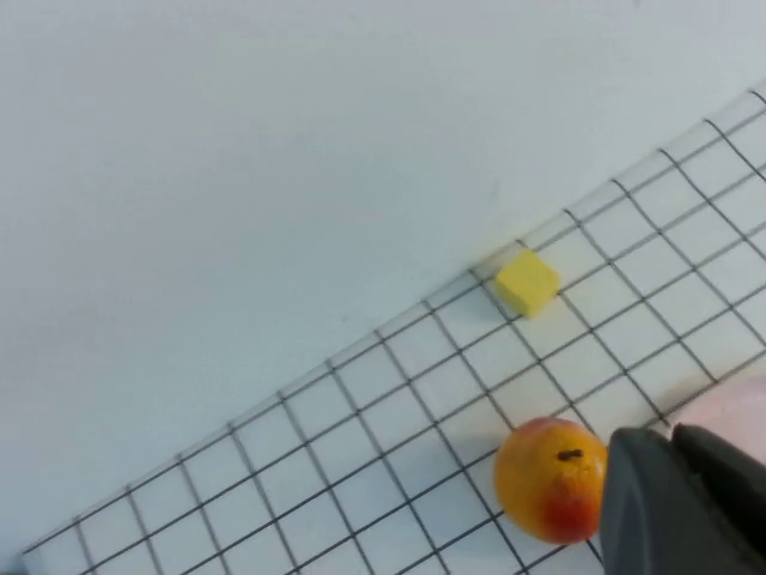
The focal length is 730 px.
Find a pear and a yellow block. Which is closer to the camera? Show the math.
Pear: at (548, 476), depth ≈ 48.0 cm
Yellow block: at (526, 283), depth ≈ 59.5 cm
Depths: 48.0 < 59.5
Closer: pear
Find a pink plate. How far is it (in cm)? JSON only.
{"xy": [735, 412], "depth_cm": 54.2}
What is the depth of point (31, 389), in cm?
44.7
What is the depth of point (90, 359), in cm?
45.1
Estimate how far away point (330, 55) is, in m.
0.344
